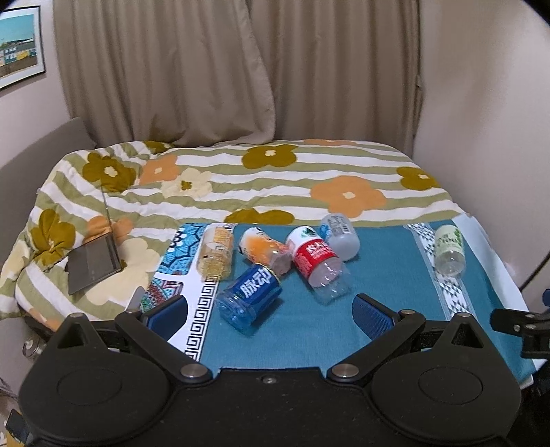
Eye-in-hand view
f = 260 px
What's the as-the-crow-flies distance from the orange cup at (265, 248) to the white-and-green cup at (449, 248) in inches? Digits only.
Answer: 13.0
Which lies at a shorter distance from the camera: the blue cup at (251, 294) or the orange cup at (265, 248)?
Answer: blue cup
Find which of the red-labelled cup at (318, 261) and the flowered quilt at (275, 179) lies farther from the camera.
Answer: flowered quilt
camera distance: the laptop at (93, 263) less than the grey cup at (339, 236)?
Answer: No
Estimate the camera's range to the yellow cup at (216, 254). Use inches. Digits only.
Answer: 15.9
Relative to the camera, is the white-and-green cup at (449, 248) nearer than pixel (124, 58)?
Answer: Yes
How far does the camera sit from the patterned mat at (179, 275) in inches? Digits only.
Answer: 17.6
